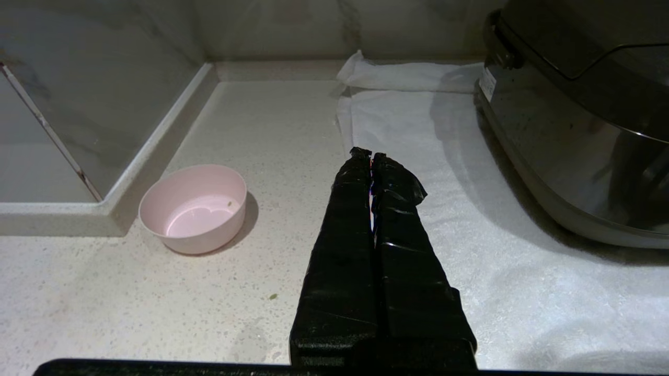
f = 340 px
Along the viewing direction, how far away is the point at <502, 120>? 420 millimetres
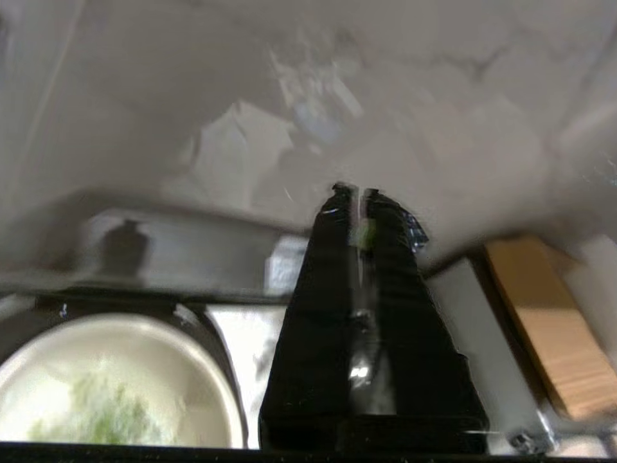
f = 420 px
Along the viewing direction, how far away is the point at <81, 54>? 324 millimetres
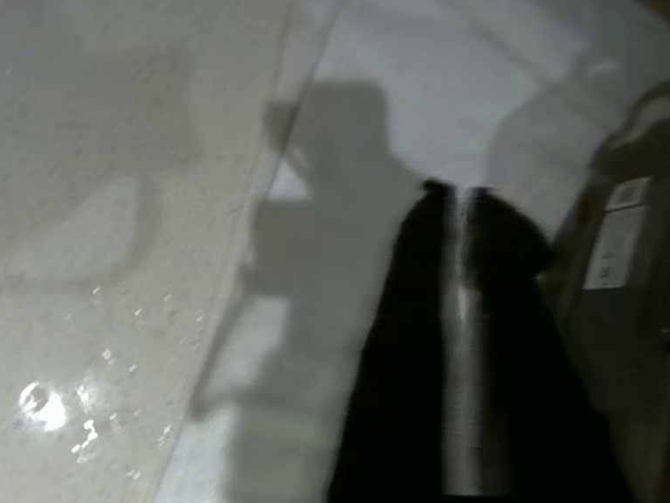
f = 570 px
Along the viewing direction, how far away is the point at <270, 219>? 354 millimetres
